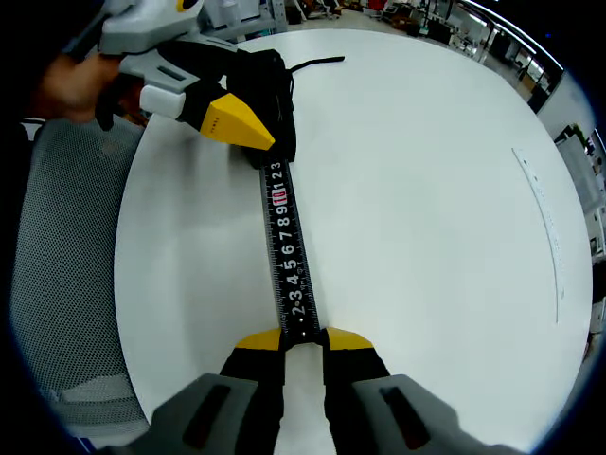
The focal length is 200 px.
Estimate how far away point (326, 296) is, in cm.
13.1
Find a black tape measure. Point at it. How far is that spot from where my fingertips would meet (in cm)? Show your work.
Where the fingertips would meet: at (312, 326), depth ≈ 12.5 cm
Black tape measure: at (294, 291), depth ≈ 11.8 cm
Ahead = object depth − fingertip depth = 11.8 − 12.5 = -0.7 cm
Right of the fingertips ≈ -1.1 cm
Down from the fingertips ≈ -2.8 cm
Straight-line distance = √(ahead² + right² + down²) = √((-0.7)² + (-1.1)² + (-2.8)²) = 3.1 cm
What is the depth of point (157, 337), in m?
0.125
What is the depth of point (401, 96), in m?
0.190
